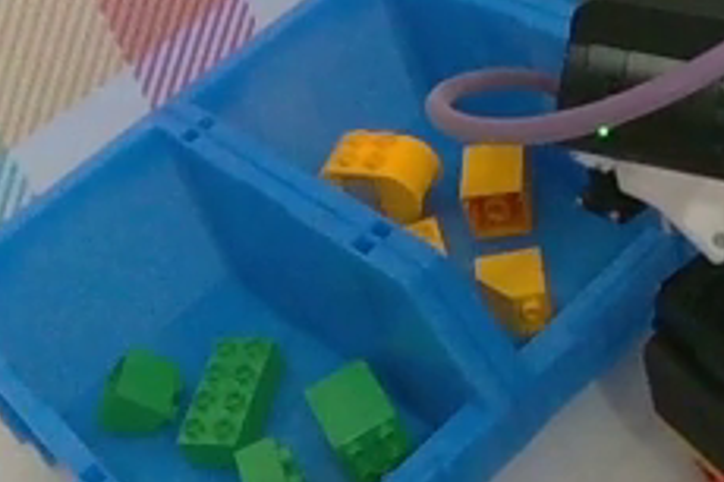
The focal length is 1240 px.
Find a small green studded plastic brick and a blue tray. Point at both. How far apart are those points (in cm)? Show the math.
Small green studded plastic brick: pixel (146, 385), depth: about 61.1 cm
Blue tray: pixel (199, 234), depth: about 65.7 cm
Offset in the image plane: about 7.3 cm
Depth offset = 65.7 - 61.1 = 4.6 cm
Total distance = sqrt(offset in the image plane^2 + depth offset^2) = sqrt(7.3^2 + 4.6^2) = 8.6 cm
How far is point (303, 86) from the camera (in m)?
0.676
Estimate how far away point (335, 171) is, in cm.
67.5
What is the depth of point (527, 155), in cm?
65.4
